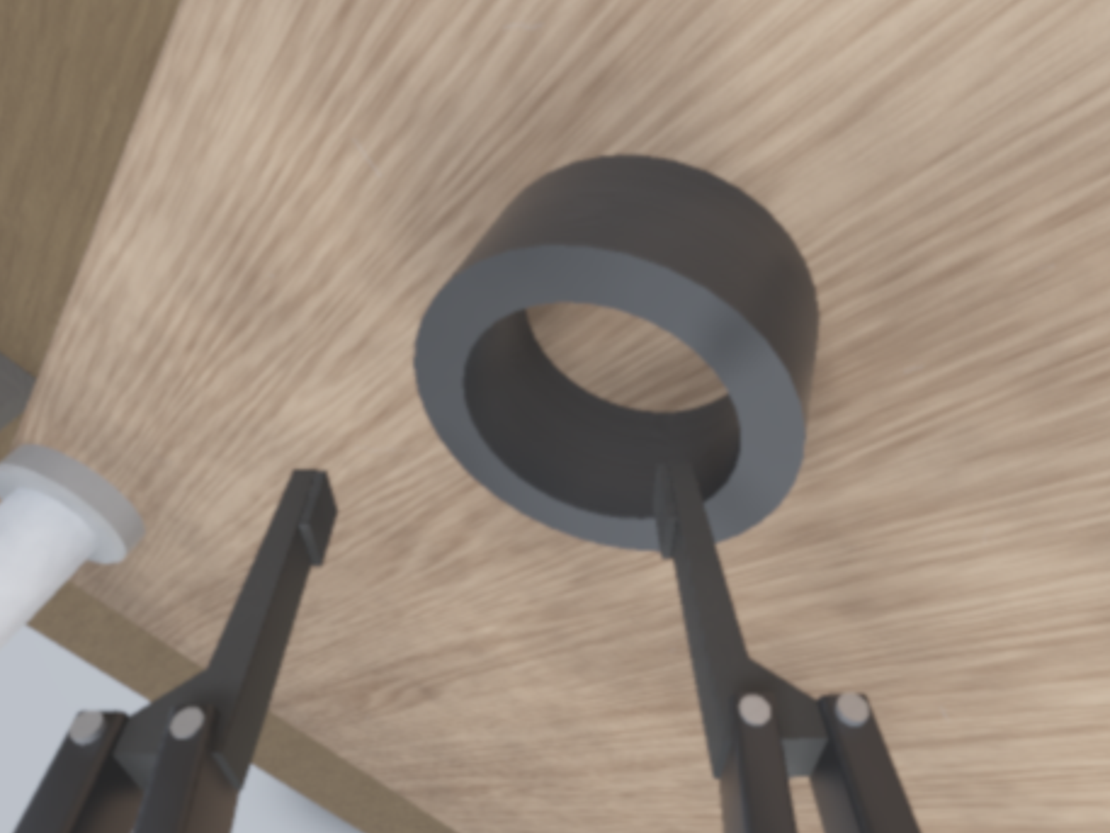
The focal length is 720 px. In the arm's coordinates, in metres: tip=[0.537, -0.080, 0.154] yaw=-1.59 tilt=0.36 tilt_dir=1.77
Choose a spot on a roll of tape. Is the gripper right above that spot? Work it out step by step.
Roll of tape: at (657, 270)
Spot straight below the gripper: (602, 281)
Error right in the picture ≈ 0.025 m
Error up in the picture ≈ 0.037 m
Picture right, in the arm's axes = (cos(yaw), sin(yaw)) = (cos(-1.59), sin(-1.59)) = (-0.019, -1.000)
Picture up, in the arm's axes = (-sin(yaw), cos(yaw)) = (1.000, -0.019)
Move = error right * picture right + error up * picture up = 0.025 * (-0.019, -1.000) + 0.037 * (1.000, -0.019) = (0.037, -0.026) m
New position = tip + move = (0.537, -0.080) + (0.037, -0.026) = (0.574, -0.106) m
Distance to move = sqrt(0.037^2 + (-0.026)^2) = 0.045 m
Lined up (within 0.02 m)? 0.045 >= 0.02, so no
